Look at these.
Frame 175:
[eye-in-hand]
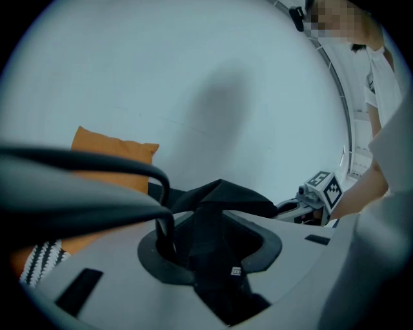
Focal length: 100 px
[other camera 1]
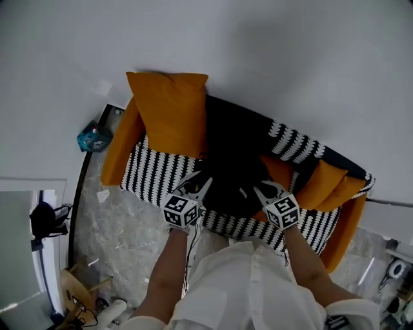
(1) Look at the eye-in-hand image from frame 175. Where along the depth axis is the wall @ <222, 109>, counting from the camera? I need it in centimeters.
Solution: ~39.3 centimeters.
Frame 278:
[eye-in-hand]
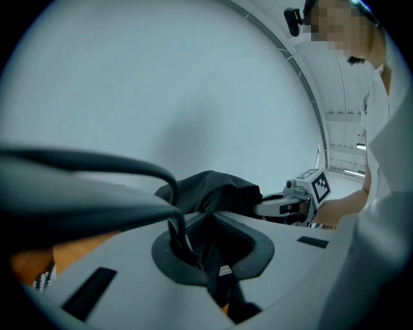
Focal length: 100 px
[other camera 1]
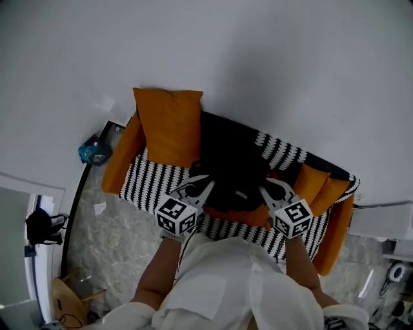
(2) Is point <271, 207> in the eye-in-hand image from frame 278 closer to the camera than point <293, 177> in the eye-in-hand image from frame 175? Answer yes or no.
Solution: Yes.
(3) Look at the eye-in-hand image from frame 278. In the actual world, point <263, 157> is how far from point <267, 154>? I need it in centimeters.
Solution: ~5.4 centimeters.
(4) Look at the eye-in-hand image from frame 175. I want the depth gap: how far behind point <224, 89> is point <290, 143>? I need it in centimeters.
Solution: ~15.2 centimeters.
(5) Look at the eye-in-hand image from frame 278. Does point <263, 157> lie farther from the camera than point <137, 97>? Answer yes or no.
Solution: Yes.
